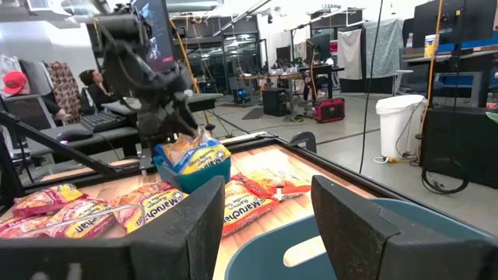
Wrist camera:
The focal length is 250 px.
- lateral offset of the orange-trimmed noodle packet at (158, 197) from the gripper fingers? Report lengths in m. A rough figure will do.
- 0.18 m to the left or so.
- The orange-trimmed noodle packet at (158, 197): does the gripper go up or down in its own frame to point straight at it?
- Move down.
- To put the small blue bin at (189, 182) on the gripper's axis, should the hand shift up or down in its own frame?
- It's down.
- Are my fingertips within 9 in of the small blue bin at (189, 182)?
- no
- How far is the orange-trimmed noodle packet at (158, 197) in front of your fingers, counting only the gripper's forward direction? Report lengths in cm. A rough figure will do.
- 30 cm along the approach axis.
